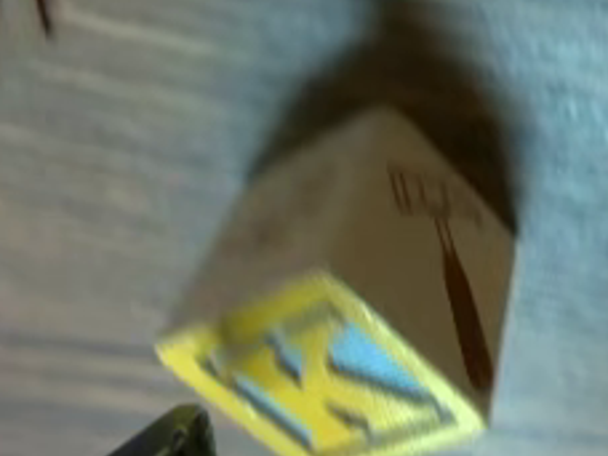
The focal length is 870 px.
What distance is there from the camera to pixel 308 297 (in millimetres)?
95

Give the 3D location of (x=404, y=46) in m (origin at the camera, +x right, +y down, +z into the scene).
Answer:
(0.012, -0.022, 0.103)

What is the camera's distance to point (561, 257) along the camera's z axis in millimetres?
119

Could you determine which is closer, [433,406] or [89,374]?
[433,406]

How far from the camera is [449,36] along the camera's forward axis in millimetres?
101

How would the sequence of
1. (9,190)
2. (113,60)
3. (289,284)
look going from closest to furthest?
(289,284), (113,60), (9,190)

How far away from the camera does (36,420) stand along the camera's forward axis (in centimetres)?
19.3

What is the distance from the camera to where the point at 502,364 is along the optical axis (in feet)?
0.457

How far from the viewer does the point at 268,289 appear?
0.319ft

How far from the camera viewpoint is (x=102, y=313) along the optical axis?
16.0 cm

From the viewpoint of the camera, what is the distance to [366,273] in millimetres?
96

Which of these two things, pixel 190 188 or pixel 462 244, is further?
pixel 190 188

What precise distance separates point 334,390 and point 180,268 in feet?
0.162

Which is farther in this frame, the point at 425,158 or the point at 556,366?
the point at 556,366

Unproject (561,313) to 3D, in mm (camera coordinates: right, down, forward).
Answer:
(39, 13, 127)

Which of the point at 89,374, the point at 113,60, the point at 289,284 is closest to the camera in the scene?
the point at 289,284

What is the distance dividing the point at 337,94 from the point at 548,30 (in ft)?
0.095

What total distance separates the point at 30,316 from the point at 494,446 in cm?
8.6

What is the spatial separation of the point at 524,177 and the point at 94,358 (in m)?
0.093

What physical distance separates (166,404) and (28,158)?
5.9 cm

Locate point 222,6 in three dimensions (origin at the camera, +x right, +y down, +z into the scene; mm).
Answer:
(-10, -27, 108)

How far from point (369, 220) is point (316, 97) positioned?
0.022 meters

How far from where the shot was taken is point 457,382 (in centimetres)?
9.9
